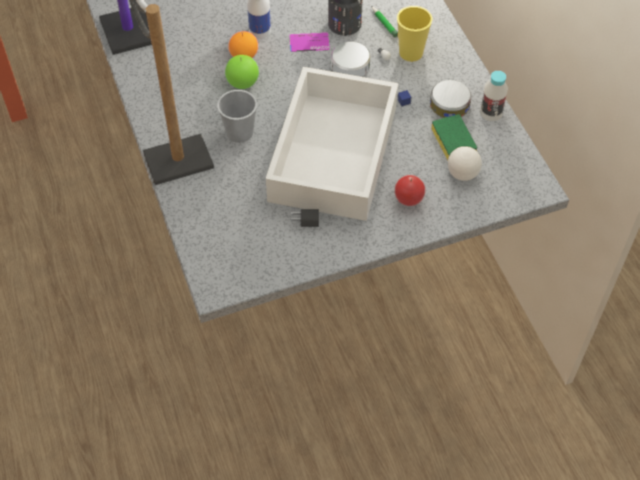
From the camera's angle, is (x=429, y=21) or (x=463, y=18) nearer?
(x=429, y=21)

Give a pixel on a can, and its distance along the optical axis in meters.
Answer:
[350, 59], 2.256 meters

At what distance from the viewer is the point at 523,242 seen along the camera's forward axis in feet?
9.392

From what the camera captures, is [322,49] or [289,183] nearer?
[289,183]

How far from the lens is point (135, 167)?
3296mm

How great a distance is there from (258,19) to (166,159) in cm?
39.8

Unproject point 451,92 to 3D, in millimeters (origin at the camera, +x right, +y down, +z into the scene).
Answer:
(274, -307, 2202)

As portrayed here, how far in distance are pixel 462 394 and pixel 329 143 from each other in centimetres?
99.3

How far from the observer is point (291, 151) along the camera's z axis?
2.153m

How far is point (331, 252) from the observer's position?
201.6 cm

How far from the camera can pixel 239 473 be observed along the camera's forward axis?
107.31 inches

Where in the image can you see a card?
(309,42)

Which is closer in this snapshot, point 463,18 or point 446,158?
point 446,158

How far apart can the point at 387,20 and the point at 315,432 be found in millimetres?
1100

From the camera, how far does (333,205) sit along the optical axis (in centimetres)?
204.2

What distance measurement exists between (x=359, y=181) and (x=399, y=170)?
0.285 feet

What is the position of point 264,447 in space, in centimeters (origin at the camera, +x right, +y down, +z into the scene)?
(-14.5, 54.3, 276.7)

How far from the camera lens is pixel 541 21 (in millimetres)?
2386

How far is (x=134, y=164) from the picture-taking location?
3.303 metres
